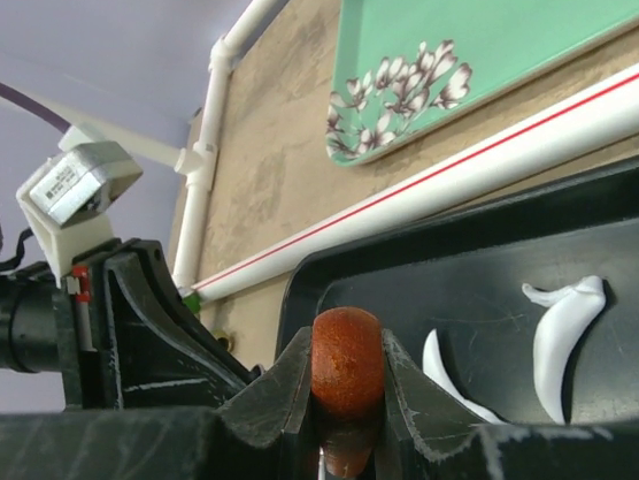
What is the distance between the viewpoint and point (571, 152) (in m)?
0.21

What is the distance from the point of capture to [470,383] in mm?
242

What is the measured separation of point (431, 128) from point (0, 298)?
27.1 centimetres

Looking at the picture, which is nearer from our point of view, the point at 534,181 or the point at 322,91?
the point at 534,181

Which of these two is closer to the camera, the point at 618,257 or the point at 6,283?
the point at 618,257

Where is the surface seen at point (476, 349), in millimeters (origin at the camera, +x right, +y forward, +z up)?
(79, 244, -55)

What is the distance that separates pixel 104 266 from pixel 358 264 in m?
0.15

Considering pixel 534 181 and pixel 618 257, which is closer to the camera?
pixel 618 257

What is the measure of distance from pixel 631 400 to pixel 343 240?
199 mm

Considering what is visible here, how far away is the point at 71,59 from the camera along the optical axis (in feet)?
2.70

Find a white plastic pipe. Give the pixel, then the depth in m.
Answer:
(572,112), 0.200 m

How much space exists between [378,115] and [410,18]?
0.242 feet

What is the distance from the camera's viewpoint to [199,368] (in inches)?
11.64

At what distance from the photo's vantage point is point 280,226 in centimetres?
47.6

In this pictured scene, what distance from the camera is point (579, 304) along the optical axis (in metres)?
0.20

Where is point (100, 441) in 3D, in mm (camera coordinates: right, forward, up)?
(-18, 41, -16)

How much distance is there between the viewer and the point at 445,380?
0.815ft

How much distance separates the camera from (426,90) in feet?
1.07
